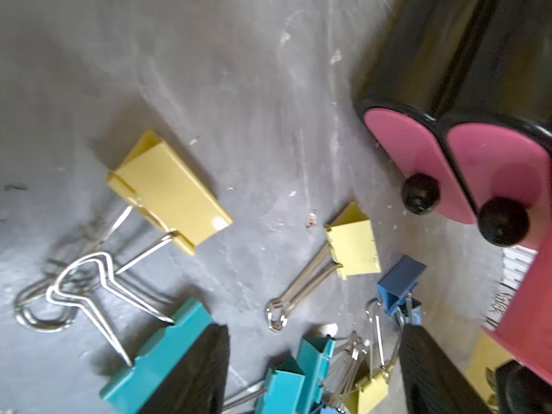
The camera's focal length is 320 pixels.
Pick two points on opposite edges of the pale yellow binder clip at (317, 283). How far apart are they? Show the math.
Actual size ≈ 9.7 cm
Endpoints: (271, 329), (372, 230)
Apparent size = sqrt((372 - 271)^2 + (329 - 230)^2) = 141 px
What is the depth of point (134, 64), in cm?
13.0
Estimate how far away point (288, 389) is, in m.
0.224
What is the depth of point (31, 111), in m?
0.111
